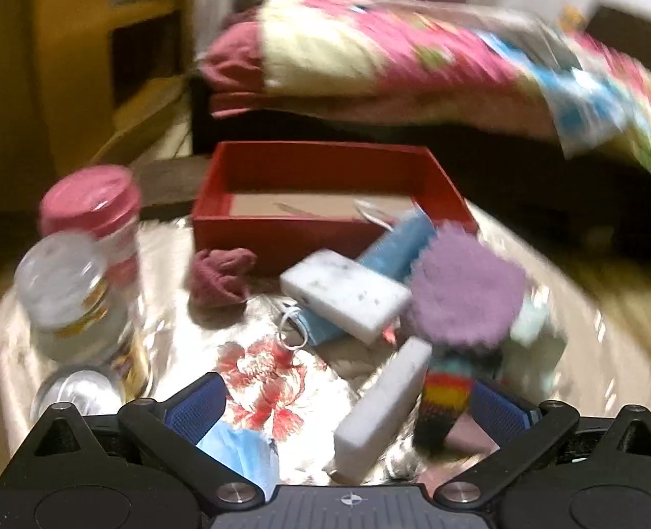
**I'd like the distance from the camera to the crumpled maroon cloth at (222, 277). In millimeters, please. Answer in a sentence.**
The crumpled maroon cloth at (222, 277) has a depth from the camera of 325 millimeters.

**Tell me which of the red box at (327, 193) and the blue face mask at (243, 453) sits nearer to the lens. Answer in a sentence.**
Checking the red box at (327, 193) against the blue face mask at (243, 453), the one with less depth is the blue face mask.

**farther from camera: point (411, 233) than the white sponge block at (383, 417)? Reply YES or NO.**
YES

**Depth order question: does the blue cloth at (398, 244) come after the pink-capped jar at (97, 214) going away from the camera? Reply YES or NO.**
YES

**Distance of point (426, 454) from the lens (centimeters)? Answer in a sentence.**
In this image, the depth of point (426, 454) is roughly 25.5 centimeters.

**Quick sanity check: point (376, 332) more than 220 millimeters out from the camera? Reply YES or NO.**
YES

